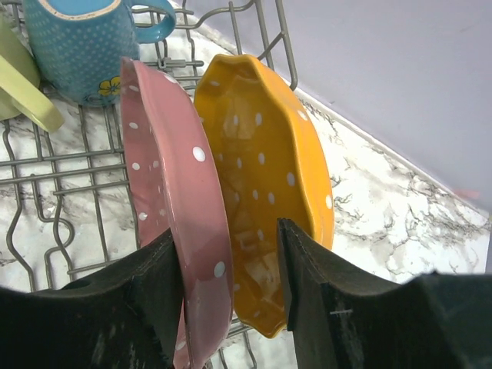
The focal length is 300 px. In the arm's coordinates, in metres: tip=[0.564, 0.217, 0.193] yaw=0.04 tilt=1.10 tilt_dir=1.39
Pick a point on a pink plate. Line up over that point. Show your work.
Pink plate: pixel (174, 187)
Spot straight below the gripper: (177, 235)
Offset right in the image: about -0.035 m
Offset up in the image: about 0.012 m
Image right, in the arm's axes = (cos(yaw), sin(yaw)) = (cos(0.04), sin(0.04)) = (0.999, 0.040)
Image up, in the arm's axes = (-sin(yaw), cos(yaw)) = (-0.040, 0.999)
Move = offset right * image right + offset up * image up = -0.035 * (0.999, 0.040) + 0.012 * (-0.040, 0.999) = (-0.035, 0.011) m
Goal = tip + move = (0.564, 0.217) + (-0.035, 0.011) = (0.529, 0.228) m
Distance to move = sqrt((-0.035)^2 + 0.011^2) = 0.037 m
Lined up before the move (within 0.02 m)? 0.037 >= 0.02, so no
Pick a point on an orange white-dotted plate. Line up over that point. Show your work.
Orange white-dotted plate: pixel (265, 146)
Spot straight below the gripper: (177, 235)
Offset right in the image: about 0.028 m
Offset up in the image: about 0.051 m
Image right, in the arm's axes = (cos(yaw), sin(yaw)) = (cos(0.04), sin(0.04)) = (0.999, 0.040)
Image up, in the arm's axes = (-sin(yaw), cos(yaw)) = (-0.040, 0.999)
Move = offset right * image right + offset up * image up = 0.028 * (0.999, 0.040) + 0.051 * (-0.040, 0.999) = (0.026, 0.052) m
Goal = tip + move = (0.564, 0.217) + (0.026, 0.052) = (0.590, 0.269) m
Distance to move = sqrt(0.026^2 + 0.052^2) = 0.058 m
Lined up before the move (within 0.02 m)? 0.058 >= 0.02, so no
